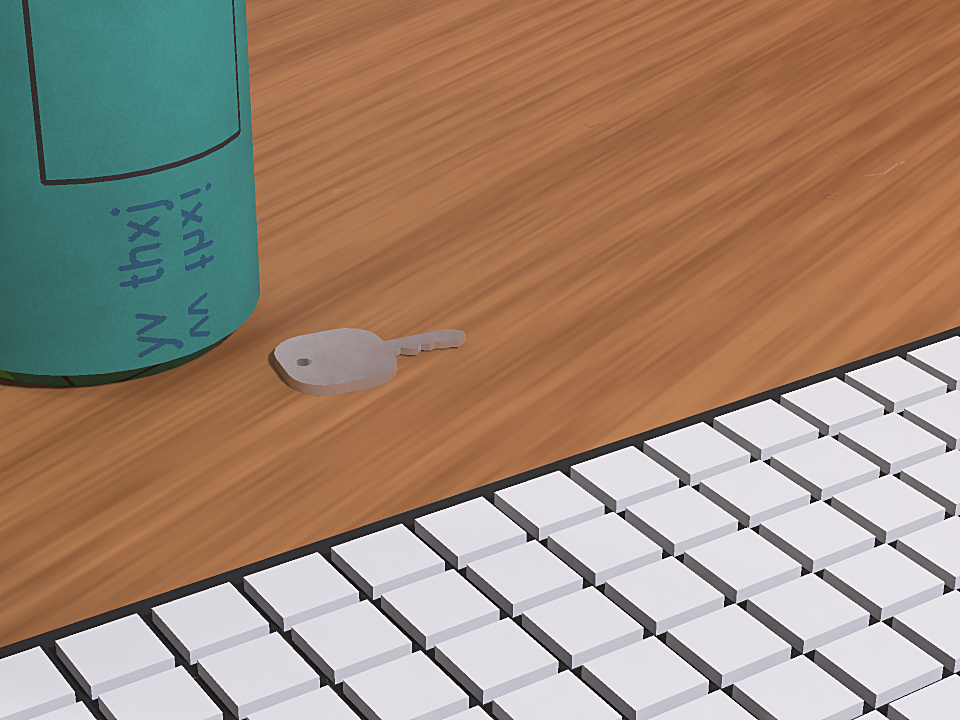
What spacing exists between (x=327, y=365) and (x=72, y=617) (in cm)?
11.1

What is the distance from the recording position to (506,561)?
38.9 centimetres

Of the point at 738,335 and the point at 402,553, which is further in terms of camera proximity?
the point at 738,335

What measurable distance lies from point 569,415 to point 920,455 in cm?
8.7

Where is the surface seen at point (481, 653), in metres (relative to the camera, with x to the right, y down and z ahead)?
(0.000, 0.053, 0.362)

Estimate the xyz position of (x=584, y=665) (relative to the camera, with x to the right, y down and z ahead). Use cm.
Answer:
(1.9, 5.4, 35.9)

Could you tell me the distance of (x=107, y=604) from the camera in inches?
15.93

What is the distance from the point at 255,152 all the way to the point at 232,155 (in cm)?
13.8

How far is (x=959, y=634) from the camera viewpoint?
368 millimetres

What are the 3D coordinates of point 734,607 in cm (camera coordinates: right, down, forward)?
(4.7, 4.6, 37.5)

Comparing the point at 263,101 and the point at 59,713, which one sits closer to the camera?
the point at 59,713

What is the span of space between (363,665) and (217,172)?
0.515ft

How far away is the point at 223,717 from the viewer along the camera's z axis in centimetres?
35.0

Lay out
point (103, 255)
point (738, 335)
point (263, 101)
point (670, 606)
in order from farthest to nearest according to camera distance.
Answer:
point (263, 101)
point (738, 335)
point (103, 255)
point (670, 606)

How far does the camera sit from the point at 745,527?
0.41 metres

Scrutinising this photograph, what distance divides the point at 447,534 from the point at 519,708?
0.06 m

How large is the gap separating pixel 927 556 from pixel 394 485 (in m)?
0.12

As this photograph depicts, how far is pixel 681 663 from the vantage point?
36.0cm

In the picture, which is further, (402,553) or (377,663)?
(402,553)

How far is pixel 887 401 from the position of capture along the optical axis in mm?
447

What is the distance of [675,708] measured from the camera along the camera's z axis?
34.8cm

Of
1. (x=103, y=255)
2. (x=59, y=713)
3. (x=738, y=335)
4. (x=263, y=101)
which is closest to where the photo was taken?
(x=59, y=713)

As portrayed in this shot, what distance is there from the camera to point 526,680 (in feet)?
1.17
